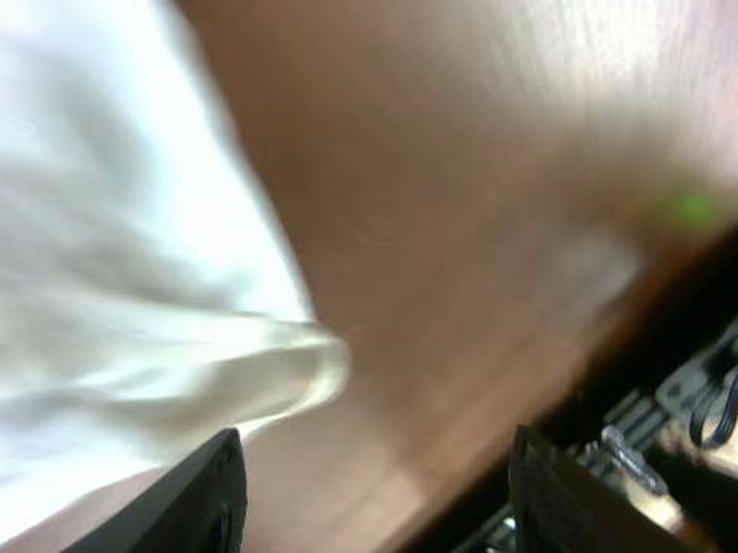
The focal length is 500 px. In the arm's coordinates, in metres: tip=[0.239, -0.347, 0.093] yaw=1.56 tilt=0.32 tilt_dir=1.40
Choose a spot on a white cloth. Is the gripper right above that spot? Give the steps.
White cloth: at (105, 332)
Going straight down, the gripper lands at: (293, 242)
Gap right in the image ~ -0.068 m
Gap up in the image ~ -0.025 m
Image right, in the arm's axes = (cos(yaw), sin(yaw)) = (cos(1.56), sin(1.56)) = (0.011, 1.000)
Image up, in the arm's axes = (-sin(yaw), cos(yaw)) = (-1.000, 0.011)
Move = gap right * image right + gap up * image up = -0.068 * (0.011, 1.000) + (-0.025) * (-1.000, 0.011) = (0.024, -0.068) m
Target = tip + move = (0.239, -0.347) + (0.024, -0.068) = (0.263, -0.415) m
Length of the move = sqrt(0.024**2 + (-0.068)**2) = 0.072 m
Lined up (within 0.02 m)? 0.072 >= 0.02, so no
